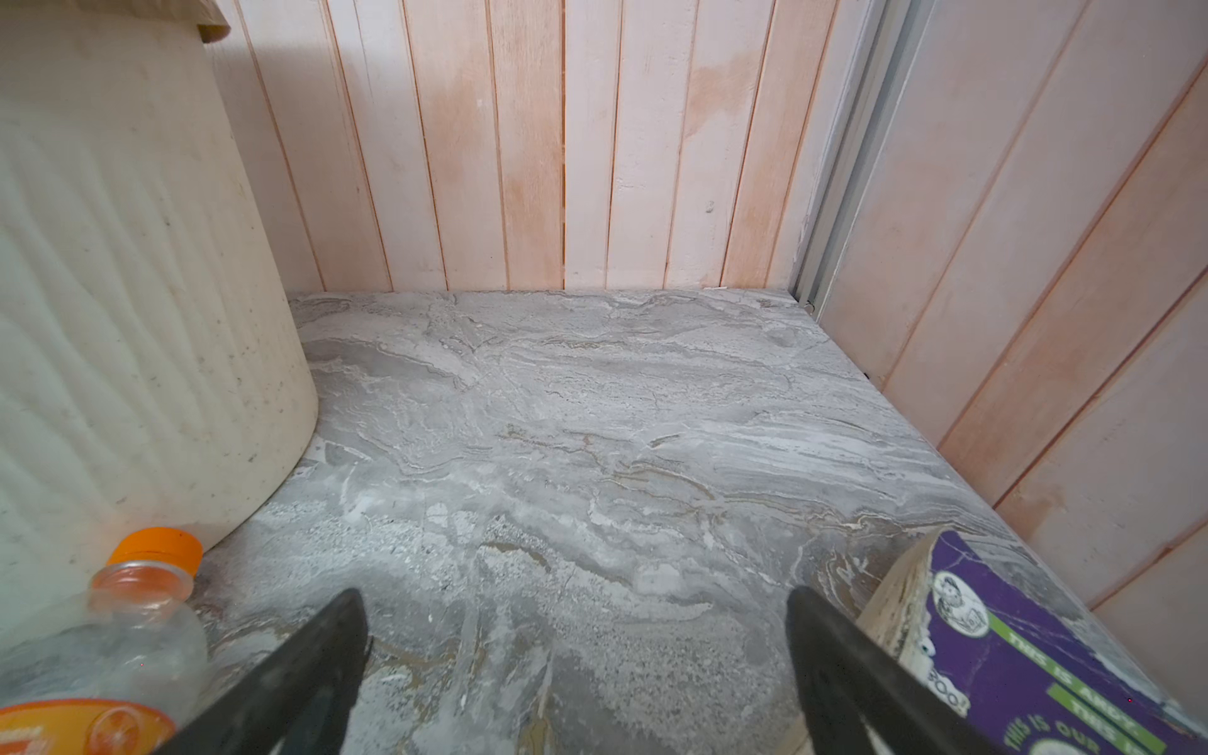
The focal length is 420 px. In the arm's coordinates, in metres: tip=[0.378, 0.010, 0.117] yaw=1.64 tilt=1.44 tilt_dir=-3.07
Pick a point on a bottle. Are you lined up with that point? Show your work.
Bottle: pixel (102, 664)
Going straight down, the gripper lands: below the image
Gap right in the image ≈ -0.202 m
Gap up in the image ≈ 0.035 m
Image right, in the arm's axes = (cos(yaw), sin(yaw)) = (cos(1.64), sin(1.64)) = (-0.069, 0.998)
Image up, in the arm's axes = (-sin(yaw), cos(yaw)) = (-0.998, -0.069)
Move = gap right · image right + gap up · image up = -0.202 · (-0.069, 0.998) + 0.035 · (-0.998, -0.069) = (-0.021, -0.204) m
New position = tip + move = (0.378, 0.010) + (-0.021, -0.204) = (0.357, -0.194) m
Length of the move = √((-0.021)² + (-0.204)²) = 0.205 m
Lined up (within 0.02 m)? 0.205 ≥ 0.02, so no
